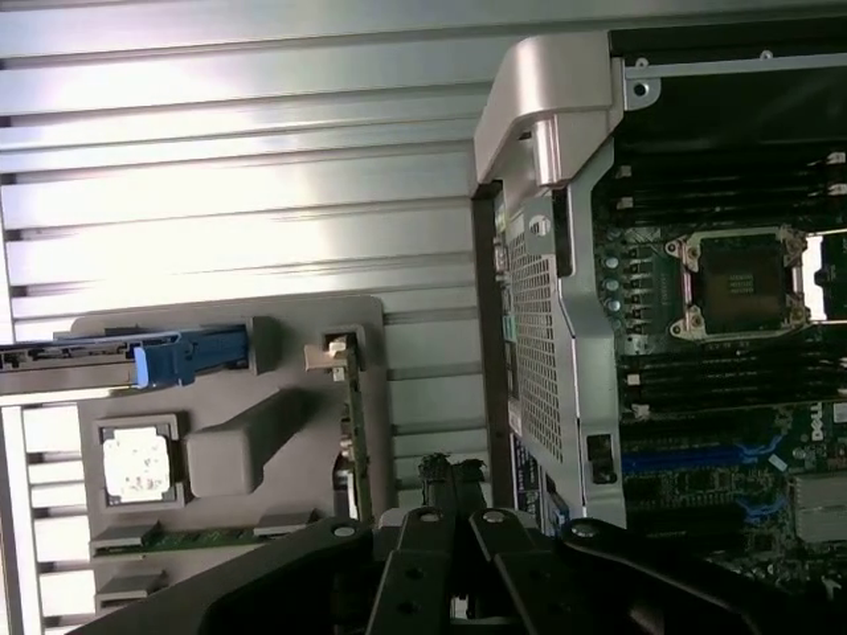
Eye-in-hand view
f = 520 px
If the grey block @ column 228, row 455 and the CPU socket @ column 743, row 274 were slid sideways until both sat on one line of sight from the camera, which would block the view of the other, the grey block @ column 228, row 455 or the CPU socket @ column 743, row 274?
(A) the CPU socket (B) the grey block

(B) the grey block

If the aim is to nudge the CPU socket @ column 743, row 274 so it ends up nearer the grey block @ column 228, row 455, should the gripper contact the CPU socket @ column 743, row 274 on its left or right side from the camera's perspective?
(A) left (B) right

(B) right

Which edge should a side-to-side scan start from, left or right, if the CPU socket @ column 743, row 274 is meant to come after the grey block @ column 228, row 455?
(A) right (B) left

(B) left

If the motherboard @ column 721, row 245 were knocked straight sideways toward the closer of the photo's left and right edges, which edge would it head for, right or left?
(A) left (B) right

(B) right

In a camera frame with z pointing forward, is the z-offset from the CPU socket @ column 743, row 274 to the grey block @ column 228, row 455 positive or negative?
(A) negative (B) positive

(A) negative

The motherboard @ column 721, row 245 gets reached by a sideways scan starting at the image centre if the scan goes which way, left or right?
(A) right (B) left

(A) right

